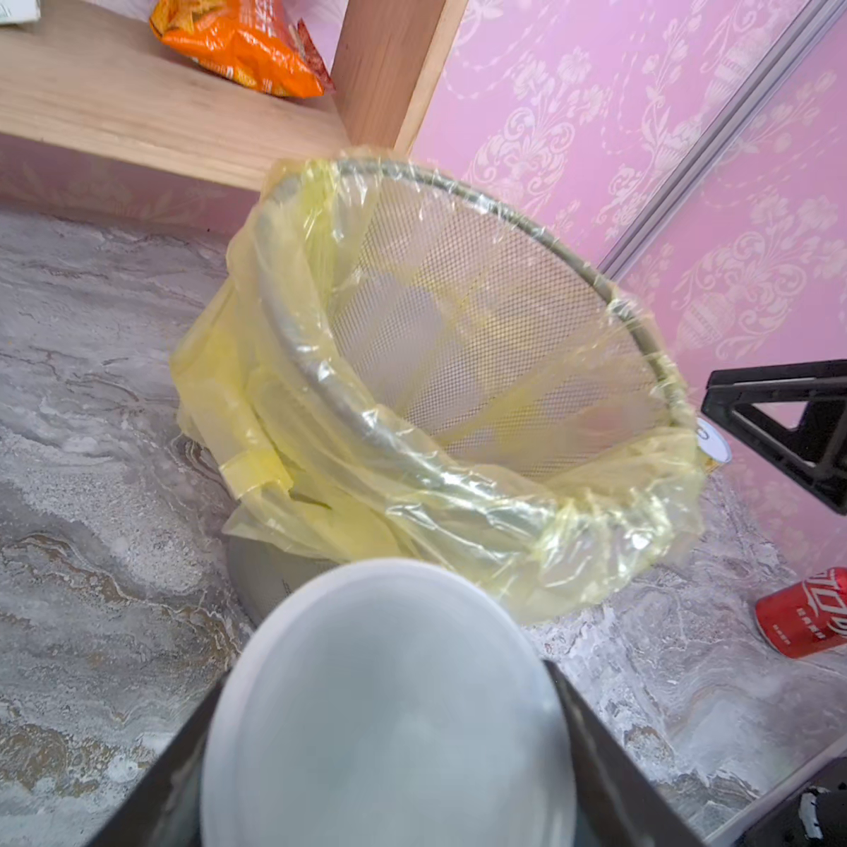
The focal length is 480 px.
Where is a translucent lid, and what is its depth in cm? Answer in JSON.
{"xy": [389, 730], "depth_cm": 7.7}
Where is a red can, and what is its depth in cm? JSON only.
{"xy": [831, 610], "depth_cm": 50.3}
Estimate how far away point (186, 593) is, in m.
0.356
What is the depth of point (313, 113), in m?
0.431
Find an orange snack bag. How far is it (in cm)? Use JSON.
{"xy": [238, 37], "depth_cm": 37.2}
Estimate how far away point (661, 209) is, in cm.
85.9
